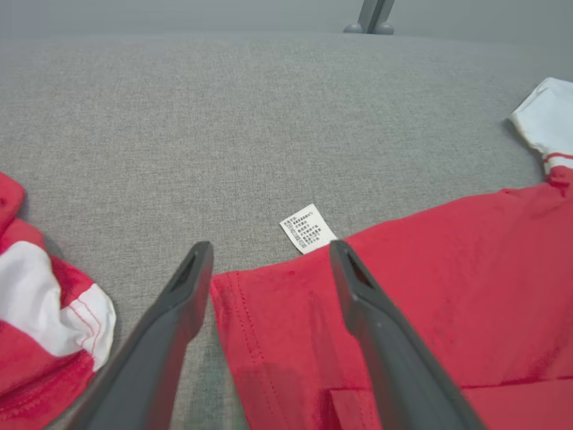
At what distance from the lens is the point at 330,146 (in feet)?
0.718

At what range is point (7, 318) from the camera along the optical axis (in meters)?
0.124

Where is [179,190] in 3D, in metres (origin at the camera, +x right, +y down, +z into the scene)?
(-0.068, -0.016, 0.187)

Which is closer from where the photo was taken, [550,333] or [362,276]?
[362,276]

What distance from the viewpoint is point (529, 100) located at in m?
0.264

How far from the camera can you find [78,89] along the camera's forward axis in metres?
0.231

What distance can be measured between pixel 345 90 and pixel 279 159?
104 mm

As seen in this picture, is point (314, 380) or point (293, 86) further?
point (293, 86)

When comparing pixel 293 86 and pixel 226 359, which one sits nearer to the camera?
pixel 226 359

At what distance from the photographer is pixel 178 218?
17.8 centimetres

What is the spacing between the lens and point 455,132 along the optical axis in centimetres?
24.3

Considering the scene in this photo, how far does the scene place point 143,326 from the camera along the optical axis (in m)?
0.069

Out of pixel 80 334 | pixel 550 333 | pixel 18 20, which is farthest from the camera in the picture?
pixel 18 20

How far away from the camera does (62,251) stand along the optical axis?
162mm

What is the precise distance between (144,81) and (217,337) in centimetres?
21.6

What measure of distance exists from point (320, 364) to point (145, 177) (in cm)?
15.2

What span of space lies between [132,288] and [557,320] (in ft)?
0.788

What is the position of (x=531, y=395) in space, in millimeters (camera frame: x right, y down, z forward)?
(122, 90, 146)

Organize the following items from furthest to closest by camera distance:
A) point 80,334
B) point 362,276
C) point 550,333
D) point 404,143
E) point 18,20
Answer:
point 18,20 > point 404,143 > point 550,333 > point 80,334 > point 362,276

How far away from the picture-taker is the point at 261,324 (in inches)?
5.91

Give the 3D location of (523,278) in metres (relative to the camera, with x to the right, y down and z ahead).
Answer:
(0.143, 0.038, 0.179)

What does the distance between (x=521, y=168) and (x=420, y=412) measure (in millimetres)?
252

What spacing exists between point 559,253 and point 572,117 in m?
0.146
